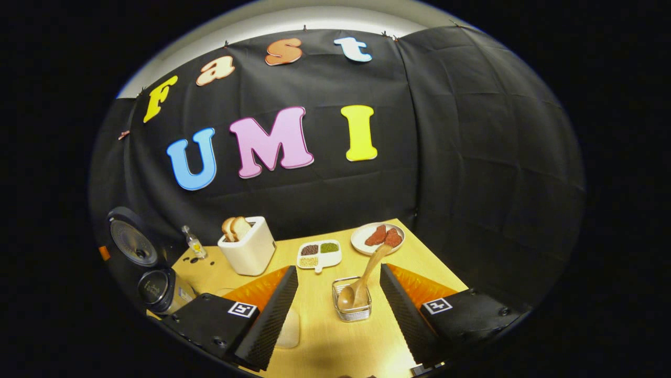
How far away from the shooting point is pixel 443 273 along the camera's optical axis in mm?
360

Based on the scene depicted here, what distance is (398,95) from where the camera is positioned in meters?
0.790

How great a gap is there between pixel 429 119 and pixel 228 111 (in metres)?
1.056

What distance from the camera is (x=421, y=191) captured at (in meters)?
0.930

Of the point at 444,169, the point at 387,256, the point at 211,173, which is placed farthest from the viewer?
the point at 444,169

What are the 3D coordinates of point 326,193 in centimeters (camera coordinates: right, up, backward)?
(-4.7, -0.3, -81.0)

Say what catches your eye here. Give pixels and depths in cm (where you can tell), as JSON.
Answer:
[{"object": "white toaster", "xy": [246, 251], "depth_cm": 44.6}, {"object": "small bottle", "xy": [193, 241]}, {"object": "cooker", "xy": [156, 287]}, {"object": "wooden spoon", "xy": [363, 283], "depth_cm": 29.5}, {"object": "small clear chopstick holder", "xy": [352, 313]}]

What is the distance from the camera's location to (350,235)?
0.679 m

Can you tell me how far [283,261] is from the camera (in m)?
0.558

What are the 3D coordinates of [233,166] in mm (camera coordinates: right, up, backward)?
(-468, 136, -661)

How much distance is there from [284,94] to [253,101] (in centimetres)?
15.3

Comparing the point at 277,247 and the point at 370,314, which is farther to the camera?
the point at 277,247

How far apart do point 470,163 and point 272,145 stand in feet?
3.101

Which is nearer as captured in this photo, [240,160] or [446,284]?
[446,284]

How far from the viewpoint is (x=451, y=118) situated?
2.141 feet

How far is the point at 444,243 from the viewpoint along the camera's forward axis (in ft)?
2.653

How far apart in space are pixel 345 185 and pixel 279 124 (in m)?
0.452

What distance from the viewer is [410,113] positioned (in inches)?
32.74
